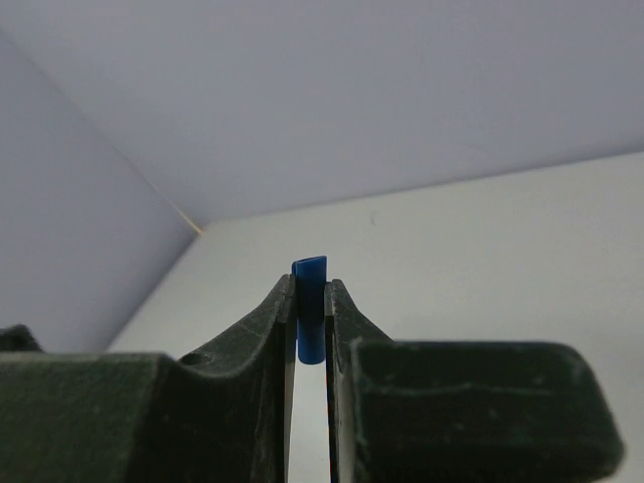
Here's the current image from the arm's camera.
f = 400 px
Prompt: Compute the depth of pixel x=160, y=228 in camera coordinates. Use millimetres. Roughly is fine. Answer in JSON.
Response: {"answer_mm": 916}

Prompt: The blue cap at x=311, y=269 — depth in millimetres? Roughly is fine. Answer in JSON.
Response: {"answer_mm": 146}

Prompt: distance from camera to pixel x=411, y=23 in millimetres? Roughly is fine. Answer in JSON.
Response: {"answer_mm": 454}

